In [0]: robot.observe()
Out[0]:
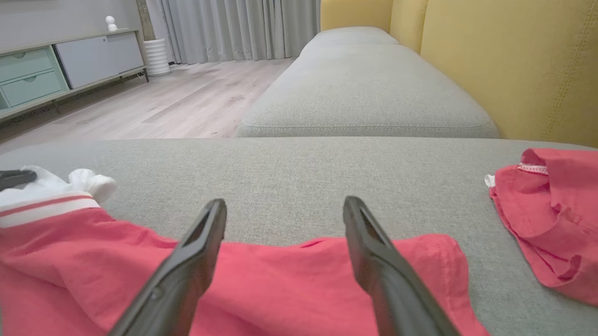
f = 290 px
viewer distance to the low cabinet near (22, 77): 169cm.
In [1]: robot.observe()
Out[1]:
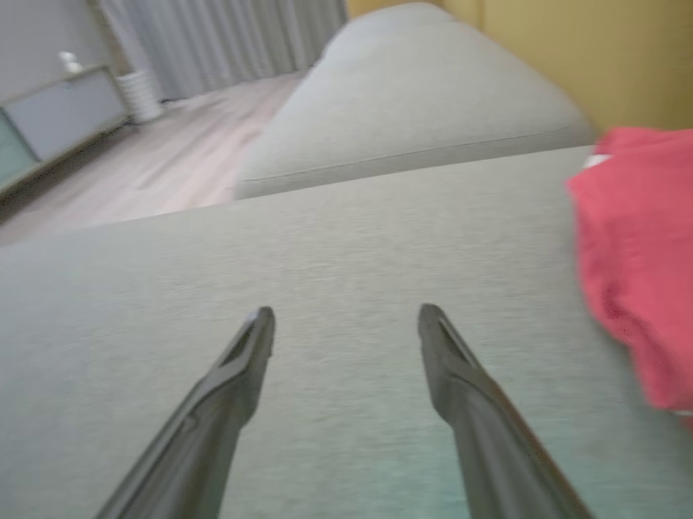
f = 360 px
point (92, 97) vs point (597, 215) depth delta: 220cm.
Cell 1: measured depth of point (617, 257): 16cm.
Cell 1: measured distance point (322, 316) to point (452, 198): 15cm.
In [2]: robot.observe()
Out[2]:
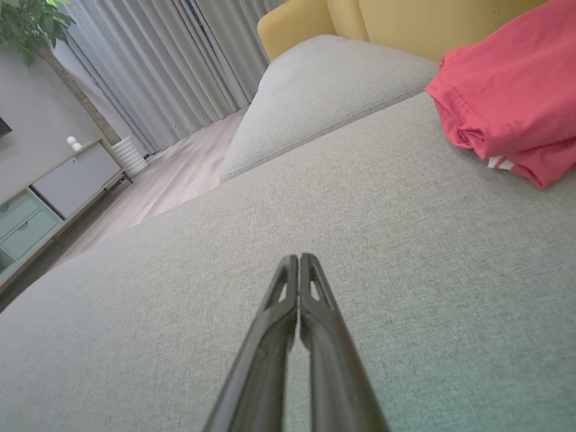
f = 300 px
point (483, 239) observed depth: 17cm.
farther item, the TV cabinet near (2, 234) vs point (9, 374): The TV cabinet near (2, 234).
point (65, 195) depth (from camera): 228cm.
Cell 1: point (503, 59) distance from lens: 72cm.
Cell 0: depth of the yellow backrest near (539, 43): 52cm.
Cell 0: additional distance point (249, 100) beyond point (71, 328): 188cm.
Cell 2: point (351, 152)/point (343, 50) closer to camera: Point (351, 152).
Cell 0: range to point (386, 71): 85cm.
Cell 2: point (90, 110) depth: 308cm.
